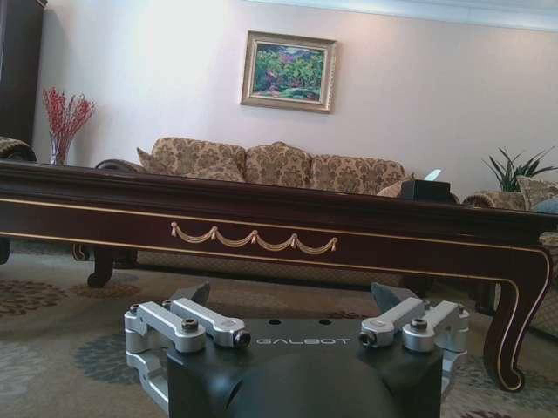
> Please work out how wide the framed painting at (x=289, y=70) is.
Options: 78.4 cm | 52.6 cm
78.4 cm
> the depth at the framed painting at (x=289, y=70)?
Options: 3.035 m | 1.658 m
3.035 m
